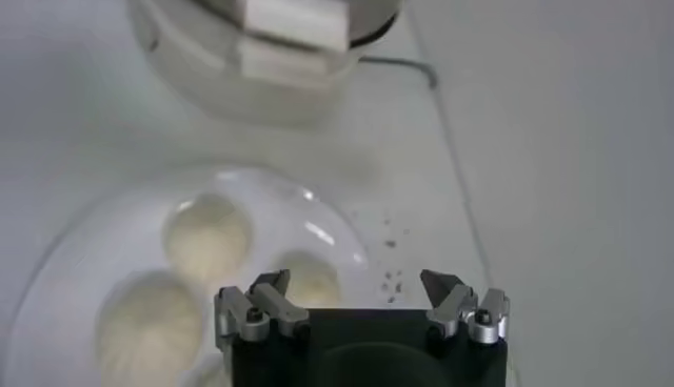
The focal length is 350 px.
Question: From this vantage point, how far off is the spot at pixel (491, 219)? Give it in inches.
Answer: 21.1 in

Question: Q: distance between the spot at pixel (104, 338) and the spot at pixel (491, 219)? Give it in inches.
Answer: 19.8 in

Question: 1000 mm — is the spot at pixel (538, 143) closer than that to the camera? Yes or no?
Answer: yes

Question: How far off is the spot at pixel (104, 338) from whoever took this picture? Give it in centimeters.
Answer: 29.0 cm

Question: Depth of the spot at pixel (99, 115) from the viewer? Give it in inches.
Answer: 14.4 in

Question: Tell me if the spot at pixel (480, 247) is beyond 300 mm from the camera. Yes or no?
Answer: yes

